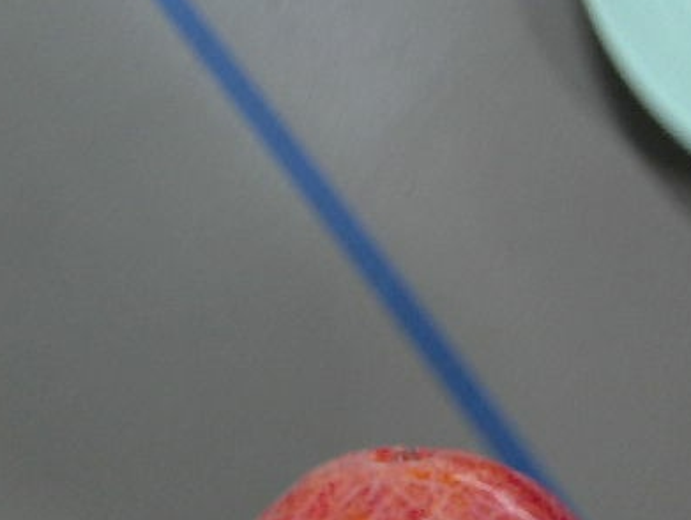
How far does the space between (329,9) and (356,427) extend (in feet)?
0.48

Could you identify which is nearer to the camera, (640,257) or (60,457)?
(640,257)

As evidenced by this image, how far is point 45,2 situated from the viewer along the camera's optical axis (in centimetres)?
30.8

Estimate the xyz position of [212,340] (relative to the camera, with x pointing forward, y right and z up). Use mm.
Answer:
(282, -45, -27)

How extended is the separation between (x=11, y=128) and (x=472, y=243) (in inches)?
6.93

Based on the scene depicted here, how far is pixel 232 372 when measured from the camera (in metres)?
0.28

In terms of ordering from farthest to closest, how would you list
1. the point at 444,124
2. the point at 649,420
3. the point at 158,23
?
the point at 158,23 > the point at 444,124 > the point at 649,420

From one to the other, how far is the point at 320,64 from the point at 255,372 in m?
0.11

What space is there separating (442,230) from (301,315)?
5.6 centimetres

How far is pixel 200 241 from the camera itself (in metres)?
0.29

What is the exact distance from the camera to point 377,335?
0.27 meters

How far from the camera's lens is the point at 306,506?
0.531 ft

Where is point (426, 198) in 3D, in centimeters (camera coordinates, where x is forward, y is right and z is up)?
(27.7, 2.8, 2.1)

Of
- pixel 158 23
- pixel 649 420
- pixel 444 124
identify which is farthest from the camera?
pixel 158 23

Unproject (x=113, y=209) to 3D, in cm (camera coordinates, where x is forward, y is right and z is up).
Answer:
(29.3, -8.3, 1.8)

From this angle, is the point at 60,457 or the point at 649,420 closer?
the point at 649,420

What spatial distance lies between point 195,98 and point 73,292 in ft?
0.27

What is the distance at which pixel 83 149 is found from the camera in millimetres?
298

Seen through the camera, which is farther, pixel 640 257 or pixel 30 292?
pixel 30 292

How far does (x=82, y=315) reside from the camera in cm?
29.0

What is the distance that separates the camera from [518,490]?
0.16m

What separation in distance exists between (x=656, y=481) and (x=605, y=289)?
61 millimetres

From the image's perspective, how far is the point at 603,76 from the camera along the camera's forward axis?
0.27 metres
